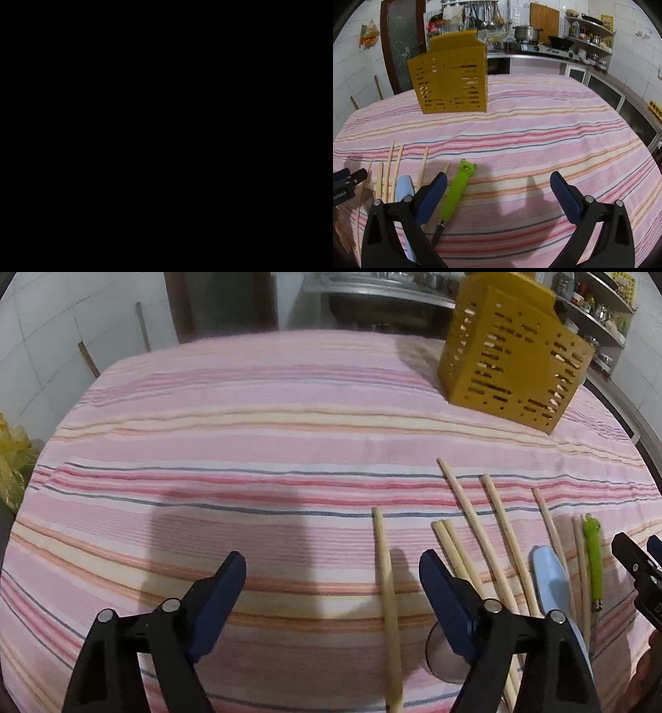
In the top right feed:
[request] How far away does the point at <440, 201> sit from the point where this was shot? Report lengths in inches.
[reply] roughly 4.8 inches
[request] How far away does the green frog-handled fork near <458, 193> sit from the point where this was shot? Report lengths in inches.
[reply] roughly 5.0 inches
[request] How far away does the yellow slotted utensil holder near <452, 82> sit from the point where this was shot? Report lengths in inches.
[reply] roughly 8.2 inches
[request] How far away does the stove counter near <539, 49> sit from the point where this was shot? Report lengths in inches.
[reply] roughly 35.2 inches
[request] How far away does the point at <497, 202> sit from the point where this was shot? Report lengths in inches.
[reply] roughly 5.0 inches
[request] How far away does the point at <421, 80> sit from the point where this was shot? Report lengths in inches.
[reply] roughly 7.8 inches
